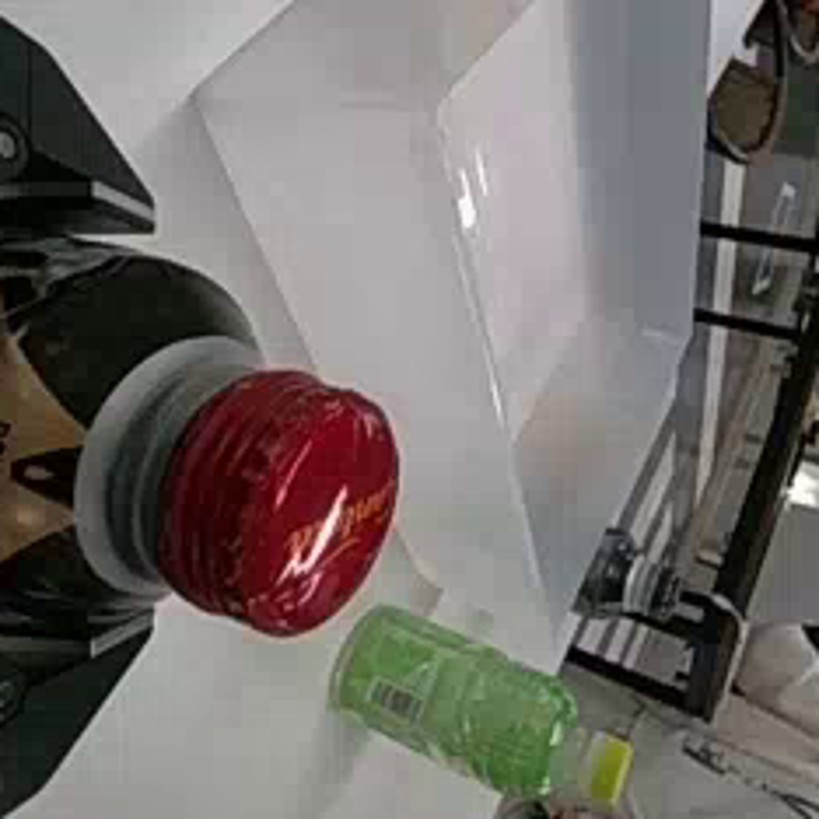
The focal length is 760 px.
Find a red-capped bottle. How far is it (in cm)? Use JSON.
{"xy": [131, 421], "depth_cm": 11.7}
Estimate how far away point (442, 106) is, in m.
0.19
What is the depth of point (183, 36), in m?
0.22
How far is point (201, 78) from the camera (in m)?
0.23
